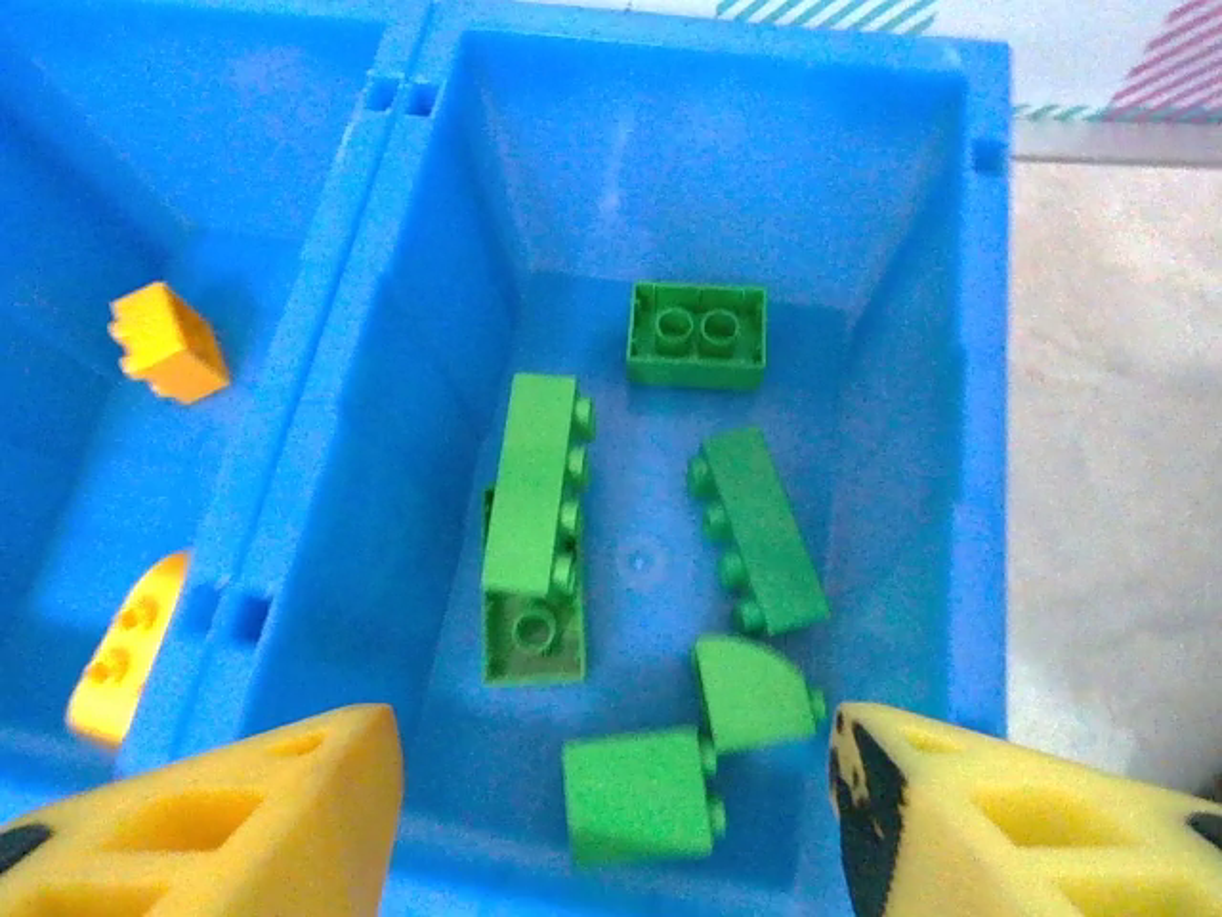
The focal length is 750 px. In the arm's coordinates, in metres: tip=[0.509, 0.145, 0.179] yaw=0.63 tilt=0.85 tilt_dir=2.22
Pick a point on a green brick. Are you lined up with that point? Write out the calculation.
Green brick: pixel (638, 803)
Spot straight below the gripper: (627, 756)
Error right in the image ≈ 0.003 m
Error up in the image ≈ -0.012 m
Image right, in the arm's axes = (cos(yaw), sin(yaw)) = (cos(0.63), sin(0.63)) = (0.808, 0.589)
Image up, in the arm's axes = (-sin(yaw), cos(yaw)) = (-0.589, 0.808)
Move = error right * image right + error up * image up = 0.003 * (0.808, 0.589) + (-0.012) * (-0.589, 0.808) = (0.009, -0.008) m
New position = tip + move = (0.509, 0.145) + (0.009, -0.008) = (0.518, 0.137) m
Length of the move = sqrt(0.009^2 + (-0.008)^2) = 0.012 m
Lined up (within 0.02 m)? 0.012 < 0.02, so yes
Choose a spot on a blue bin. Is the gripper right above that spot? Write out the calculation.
Blue bin: pixel (562, 157)
Spot straight below the gripper: (627, 756)
Error right in the image ≈ -0.015 m
Error up in the image ≈ 0.174 m
Image right, in the arm's axes = (cos(yaw), sin(yaw)) = (cos(0.63), sin(0.63)) = (0.808, 0.589)
Image up, in the arm's axes = (-sin(yaw), cos(yaw)) = (-0.589, 0.808)
Move = error right * image right + error up * image up = -0.015 * (0.808, 0.589) + 0.174 * (-0.589, 0.808) = (-0.115, 0.132) m
New position = tip + move = (0.509, 0.145) + (-0.115, 0.132) = (0.394, 0.277) m
Length of the move = sqrt((-0.115)^2 + 0.132^2) = 0.175 m
Lined up (within 0.02 m)? 0.175 >= 0.02, so no
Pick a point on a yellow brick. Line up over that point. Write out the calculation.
Yellow brick: pixel (172, 352)
Spot straight below the gripper: (627, 756)
Error right in the image ≈ -0.157 m
Error up in the image ≈ 0.134 m
Image right, in the arm's axes = (cos(yaw), sin(yaw)) = (cos(0.63), sin(0.63)) = (0.808, 0.589)
Image up, in the arm's axes = (-sin(yaw), cos(yaw)) = (-0.589, 0.808)
Move = error right * image right + error up * image up = -0.157 * (0.808, 0.589) + 0.134 * (-0.589, 0.808) = (-0.206, 0.016) m
New position = tip + move = (0.509, 0.145) + (-0.206, 0.016) = (0.303, 0.161) m
Length of the move = sqrt((-0.206)^2 + 0.016^2) = 0.207 m
Already lined up (within 0.02 m)? 0.207 >= 0.02, so no
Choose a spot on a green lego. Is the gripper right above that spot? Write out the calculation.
Green lego: pixel (694, 335)
Spot straight below the gripper: (627, 756)
Error right in the image ≈ 0.027 m
Error up in the image ≈ 0.141 m
Image right, in the arm's axes = (cos(yaw), sin(yaw)) = (cos(0.63), sin(0.63)) = (0.808, 0.589)
Image up, in the arm's axes = (-sin(yaw), cos(yaw)) = (-0.589, 0.808)
Move = error right * image right + error up * image up = 0.027 * (0.808, 0.589) + 0.141 * (-0.589, 0.808) = (-0.061, 0.130) m
New position = tip + move = (0.509, 0.145) + (-0.061, 0.130) = (0.448, 0.275) m
Length of the move = sqrt((-0.061)^2 + 0.130^2) = 0.144 m
Lined up (within 0.02 m)? 0.144 >= 0.02, so no
